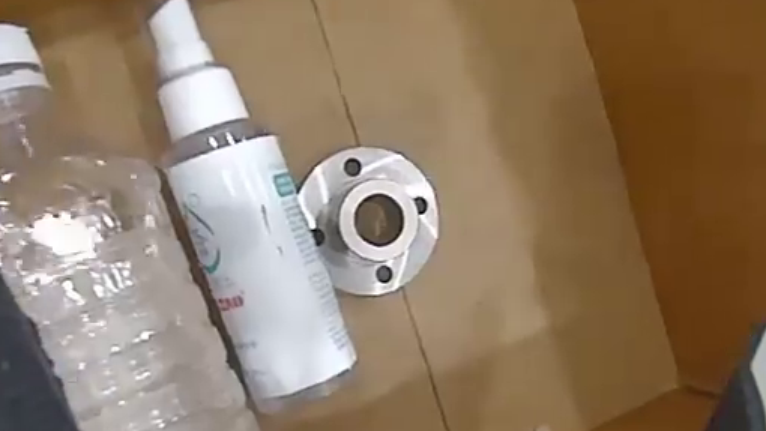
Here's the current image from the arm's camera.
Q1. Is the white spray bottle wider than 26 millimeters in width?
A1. Yes

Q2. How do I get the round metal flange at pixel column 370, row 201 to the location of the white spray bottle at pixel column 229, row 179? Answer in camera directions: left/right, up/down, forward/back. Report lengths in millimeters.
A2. Left by 44 millimeters, up by 2 millimeters, back by 39 millimeters

